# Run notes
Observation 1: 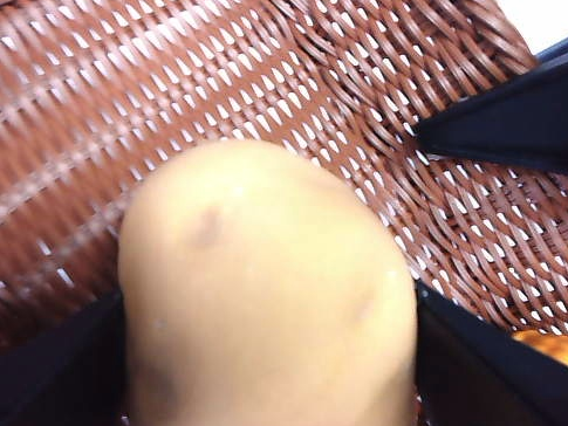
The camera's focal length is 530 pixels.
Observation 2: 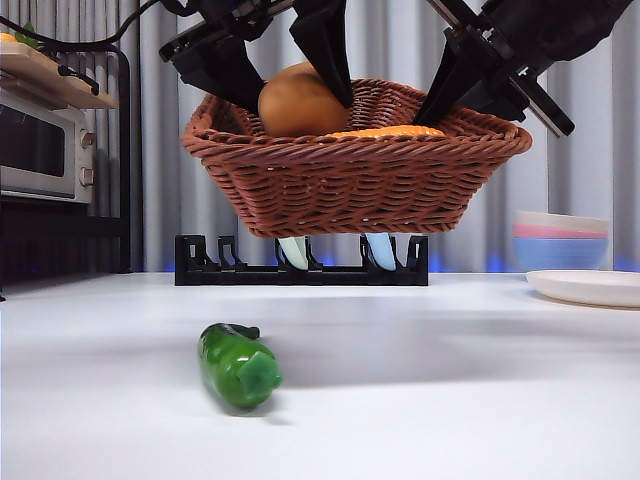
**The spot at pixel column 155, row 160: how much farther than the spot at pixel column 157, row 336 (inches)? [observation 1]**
2.5 in

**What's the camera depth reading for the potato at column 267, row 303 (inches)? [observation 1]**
3.6 in

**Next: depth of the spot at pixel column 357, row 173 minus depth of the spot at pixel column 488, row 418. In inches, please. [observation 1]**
3.8 in

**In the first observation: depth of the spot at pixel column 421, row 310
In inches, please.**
4.6 in

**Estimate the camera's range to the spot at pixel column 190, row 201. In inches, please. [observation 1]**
3.9 in

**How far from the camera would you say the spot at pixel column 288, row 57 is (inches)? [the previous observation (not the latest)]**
7.4 in

